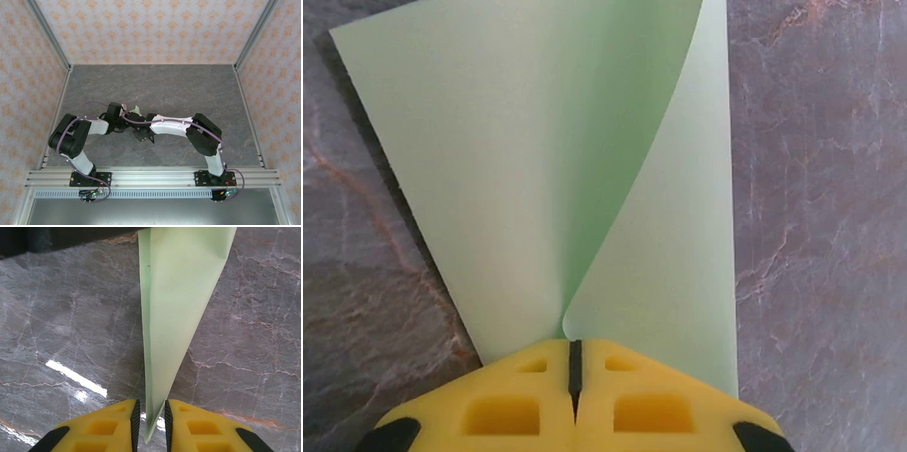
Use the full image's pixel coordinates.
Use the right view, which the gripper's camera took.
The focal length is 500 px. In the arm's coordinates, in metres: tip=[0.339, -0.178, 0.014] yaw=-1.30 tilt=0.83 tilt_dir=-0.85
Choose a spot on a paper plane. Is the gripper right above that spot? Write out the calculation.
Paper plane: at (549, 129)
Spot straight below the gripper: (560, 358)
Gap right in the picture ~ -0.002 m
Gap up in the picture ~ 0.044 m
Picture right, in the arm's axes = (cos(yaw), sin(yaw)) = (cos(-1.30), sin(-1.30)) = (0.267, -0.964)
Picture up, in the arm's axes = (-sin(yaw), cos(yaw)) = (0.964, 0.267)
Move = gap right * picture right + gap up * picture up = -0.002 * (0.267, -0.964) + 0.044 * (0.964, 0.267) = (0.042, 0.014) m
New position = tip + move = (0.339, -0.178) + (0.042, 0.014) = (0.381, -0.164) m
Distance to move = sqrt(0.042**2 + 0.014**2) = 0.044 m
Lined up (within 0.02 m)? 0.044 >= 0.02, so no
